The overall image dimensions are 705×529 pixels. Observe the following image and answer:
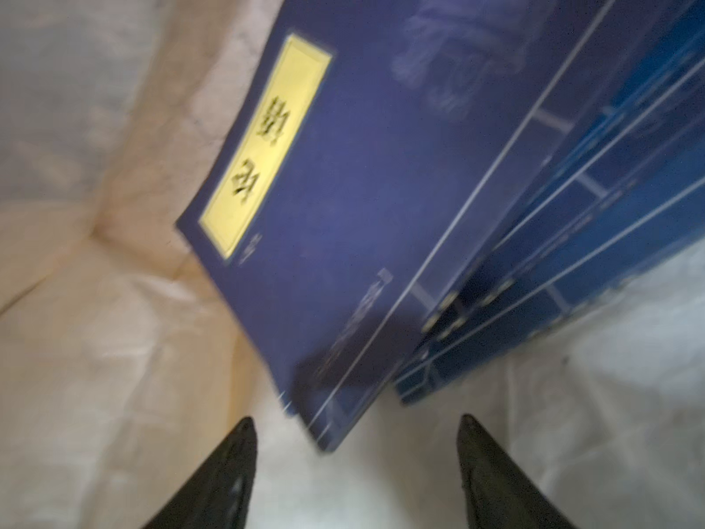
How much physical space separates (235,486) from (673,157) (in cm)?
14.5

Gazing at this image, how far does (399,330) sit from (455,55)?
0.079 meters

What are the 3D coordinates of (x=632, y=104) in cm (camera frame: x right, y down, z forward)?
(8.2, -4.4, 8.6)

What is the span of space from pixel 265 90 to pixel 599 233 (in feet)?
0.456

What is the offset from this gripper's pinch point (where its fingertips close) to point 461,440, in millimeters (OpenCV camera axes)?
(32, 1, -4)

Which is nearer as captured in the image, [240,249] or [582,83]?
[582,83]

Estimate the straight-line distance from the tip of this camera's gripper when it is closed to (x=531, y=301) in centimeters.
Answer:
7.0

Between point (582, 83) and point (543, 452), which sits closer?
point (582, 83)

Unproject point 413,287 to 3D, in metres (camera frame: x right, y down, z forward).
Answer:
(0.019, 0.007, 0.091)

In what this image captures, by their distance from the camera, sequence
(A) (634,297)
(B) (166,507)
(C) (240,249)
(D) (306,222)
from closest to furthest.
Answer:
1. (B) (166,507)
2. (A) (634,297)
3. (D) (306,222)
4. (C) (240,249)

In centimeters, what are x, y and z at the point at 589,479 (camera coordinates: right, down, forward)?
(6.8, 5.7, 8.4)

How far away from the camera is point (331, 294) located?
0.109 m

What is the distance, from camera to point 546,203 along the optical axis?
0.320ft

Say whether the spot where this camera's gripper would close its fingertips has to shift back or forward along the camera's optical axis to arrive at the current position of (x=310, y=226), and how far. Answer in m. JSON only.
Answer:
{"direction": "forward", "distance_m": 0.021}

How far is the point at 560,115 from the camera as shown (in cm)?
7.1

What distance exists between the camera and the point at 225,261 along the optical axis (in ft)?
0.471

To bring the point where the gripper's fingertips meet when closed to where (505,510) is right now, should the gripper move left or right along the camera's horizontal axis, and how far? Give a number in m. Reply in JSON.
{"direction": "right", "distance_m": 0.032}

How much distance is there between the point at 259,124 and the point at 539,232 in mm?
122

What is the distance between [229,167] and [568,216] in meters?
0.143

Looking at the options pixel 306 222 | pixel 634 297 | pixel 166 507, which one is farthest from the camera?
pixel 306 222

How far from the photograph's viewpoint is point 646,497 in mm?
77

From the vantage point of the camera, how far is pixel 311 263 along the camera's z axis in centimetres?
11.5

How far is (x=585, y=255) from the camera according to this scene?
9.0 cm

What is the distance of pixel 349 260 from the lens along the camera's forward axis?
10.5 centimetres

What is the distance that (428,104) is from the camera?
91 millimetres
